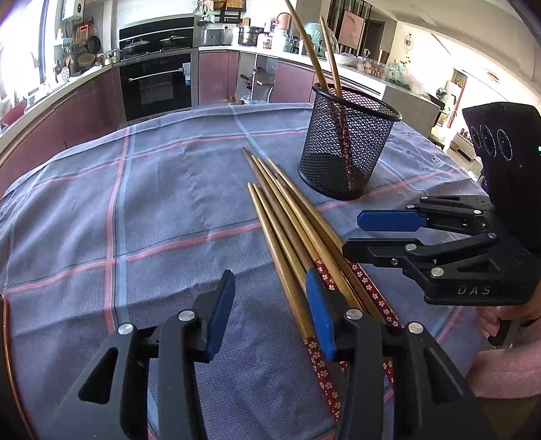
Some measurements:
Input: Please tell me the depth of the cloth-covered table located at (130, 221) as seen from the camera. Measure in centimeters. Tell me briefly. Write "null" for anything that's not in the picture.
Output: Roughly 15.0 centimetres.
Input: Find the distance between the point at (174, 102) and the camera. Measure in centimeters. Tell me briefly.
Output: I'd say 186.4 centimetres.
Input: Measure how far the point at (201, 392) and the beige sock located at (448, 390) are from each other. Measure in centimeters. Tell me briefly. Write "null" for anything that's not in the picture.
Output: null
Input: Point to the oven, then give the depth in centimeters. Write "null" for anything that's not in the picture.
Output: (155, 83), 159.4 centimetres
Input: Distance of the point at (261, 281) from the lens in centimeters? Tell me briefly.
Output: About 13.6 centimetres.
